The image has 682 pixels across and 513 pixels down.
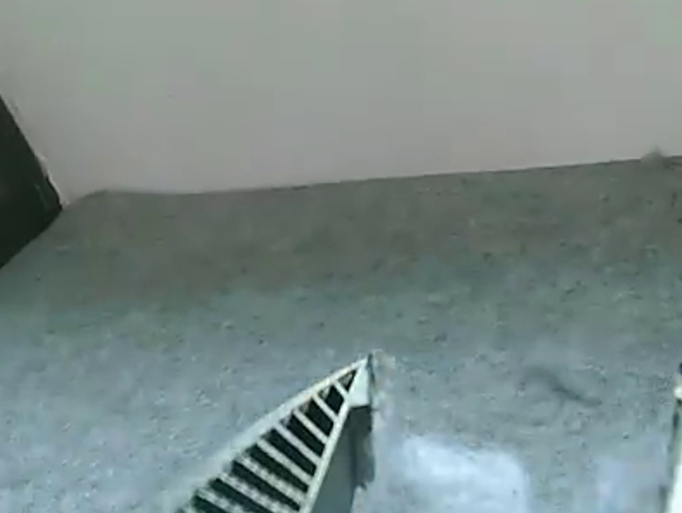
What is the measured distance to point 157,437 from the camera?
1.294 ft

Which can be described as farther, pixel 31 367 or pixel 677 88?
pixel 31 367

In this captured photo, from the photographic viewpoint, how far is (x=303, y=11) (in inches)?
18.69

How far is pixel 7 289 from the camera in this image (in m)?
0.559

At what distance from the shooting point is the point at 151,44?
524mm

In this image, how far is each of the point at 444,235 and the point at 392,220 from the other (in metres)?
0.042

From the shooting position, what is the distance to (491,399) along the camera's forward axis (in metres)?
0.348

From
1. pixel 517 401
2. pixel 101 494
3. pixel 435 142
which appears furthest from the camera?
pixel 435 142

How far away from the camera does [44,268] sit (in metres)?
0.566

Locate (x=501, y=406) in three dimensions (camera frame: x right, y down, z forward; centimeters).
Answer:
(7.2, 6.7, 34.3)

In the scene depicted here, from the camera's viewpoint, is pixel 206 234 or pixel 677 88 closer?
pixel 677 88

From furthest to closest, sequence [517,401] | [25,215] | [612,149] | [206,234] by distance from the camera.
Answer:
[25,215] > [206,234] > [612,149] > [517,401]

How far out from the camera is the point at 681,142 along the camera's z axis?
44.8 centimetres

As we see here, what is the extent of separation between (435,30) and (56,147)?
31.7 centimetres

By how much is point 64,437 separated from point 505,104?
31.1 cm

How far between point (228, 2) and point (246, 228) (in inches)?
5.64

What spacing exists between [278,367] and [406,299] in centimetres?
7.7

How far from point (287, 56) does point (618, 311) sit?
26.1 cm

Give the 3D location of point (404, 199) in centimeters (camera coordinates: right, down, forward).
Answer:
(4.1, -3.7, 50.0)

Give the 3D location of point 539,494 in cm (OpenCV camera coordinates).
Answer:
(7.8, 9.4, 30.3)

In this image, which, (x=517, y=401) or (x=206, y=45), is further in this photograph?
(x=206, y=45)

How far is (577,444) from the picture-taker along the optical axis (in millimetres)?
315

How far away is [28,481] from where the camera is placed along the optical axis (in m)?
0.398
